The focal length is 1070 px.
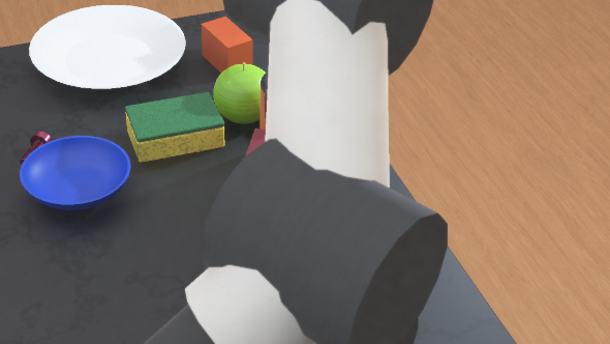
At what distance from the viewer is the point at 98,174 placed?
3.901 feet

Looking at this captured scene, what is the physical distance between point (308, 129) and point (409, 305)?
0.108 meters

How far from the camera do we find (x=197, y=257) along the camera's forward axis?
43.25 inches

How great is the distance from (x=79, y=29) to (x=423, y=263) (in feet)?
3.107

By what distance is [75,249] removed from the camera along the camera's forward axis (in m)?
1.102

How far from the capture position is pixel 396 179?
3.956 feet

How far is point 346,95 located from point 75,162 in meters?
0.684

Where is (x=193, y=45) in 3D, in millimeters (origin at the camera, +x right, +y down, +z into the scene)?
(-146, -167, 1406)

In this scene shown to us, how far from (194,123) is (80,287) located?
0.249m

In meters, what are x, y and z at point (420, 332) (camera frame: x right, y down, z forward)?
(0.111, 0.154, 1.029)

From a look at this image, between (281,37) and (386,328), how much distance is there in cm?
17.5

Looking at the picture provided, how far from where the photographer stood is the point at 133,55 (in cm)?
137.5

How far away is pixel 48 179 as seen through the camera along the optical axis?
1.177 meters

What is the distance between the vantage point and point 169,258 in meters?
1.096

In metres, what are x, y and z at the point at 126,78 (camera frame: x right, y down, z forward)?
(-0.223, -0.117, 1.335)

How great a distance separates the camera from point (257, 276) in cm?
54.5

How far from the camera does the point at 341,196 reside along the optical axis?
54.0 cm
